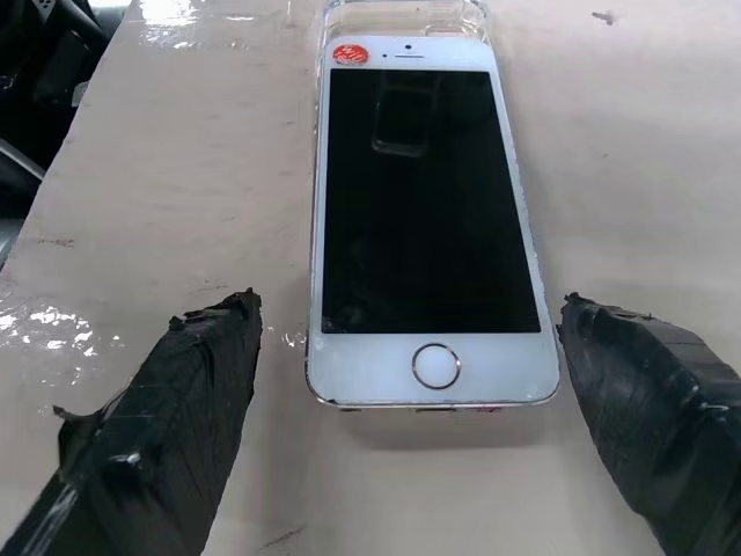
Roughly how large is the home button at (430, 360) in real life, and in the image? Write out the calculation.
Real span ≈ 1.0 cm
Edges: (418, 348), (453, 383)
Span in pixels = √((453 - 418)² + (383 - 348)²) = 49 px
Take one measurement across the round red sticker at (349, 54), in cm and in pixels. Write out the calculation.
Real span ≈ 1.1 cm
Edges: (334, 54), (368, 54)
Span in pixels = 368 - 334 = 34 px
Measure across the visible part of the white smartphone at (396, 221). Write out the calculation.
Real span ≈ 5.3 cm
Edges: (314, 221), (527, 221)
Span in pixels = 527 - 314 = 213 px
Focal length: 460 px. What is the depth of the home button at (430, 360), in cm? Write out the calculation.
Depth = focal length · real span / span in pixels = 460 · 1.0 / 49 = 9.4 cm
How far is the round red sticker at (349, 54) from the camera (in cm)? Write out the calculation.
Depth = focal length · real span / span in pixels = 460 · 1.1 / 34 = 14.9 cm
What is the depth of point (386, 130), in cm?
12.6
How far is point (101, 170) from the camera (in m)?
0.140
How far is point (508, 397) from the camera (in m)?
0.097
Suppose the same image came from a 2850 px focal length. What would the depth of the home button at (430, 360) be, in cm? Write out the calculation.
Depth = focal length · real span / span in pixels = 2850 · 1.0 / 49 = 58.2 cm
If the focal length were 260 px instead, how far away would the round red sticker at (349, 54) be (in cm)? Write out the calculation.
Depth = focal length · real span / span in pixels = 260 · 1.1 / 34 = 8.4 cm
